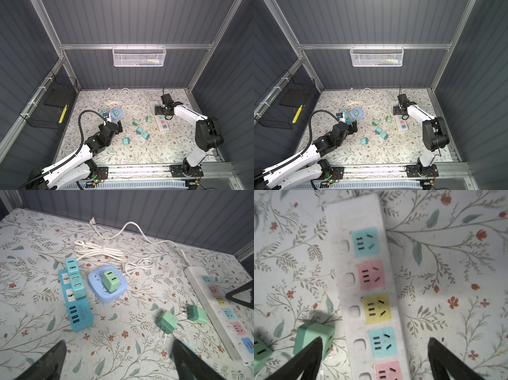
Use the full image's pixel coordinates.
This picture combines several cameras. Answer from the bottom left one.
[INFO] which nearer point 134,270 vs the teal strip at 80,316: teal strip at 80,316
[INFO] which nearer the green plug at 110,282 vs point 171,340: green plug at 110,282
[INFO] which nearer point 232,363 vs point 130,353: point 130,353
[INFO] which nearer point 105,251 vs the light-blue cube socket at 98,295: light-blue cube socket at 98,295
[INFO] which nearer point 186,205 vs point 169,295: point 169,295
